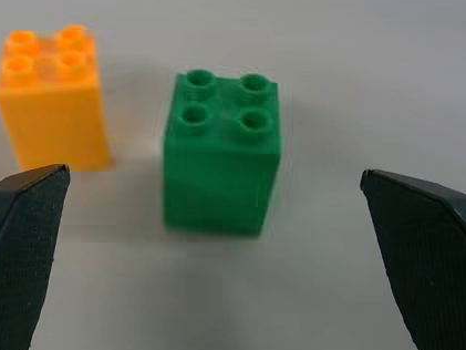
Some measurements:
Q: how wide the green cube at pixel (223, 131) is? Tell me briefly.
A: Somewhere near 0.031 m.
Q: If you measured the green cube at pixel (223, 131) with a tape, what would you get along its longest side? Tell me briefly.
A: 0.048 m, roughly.
Q: what depth is the green cube at pixel (223, 131) at
Answer in a sentence.
A: It's about 0.122 m away.
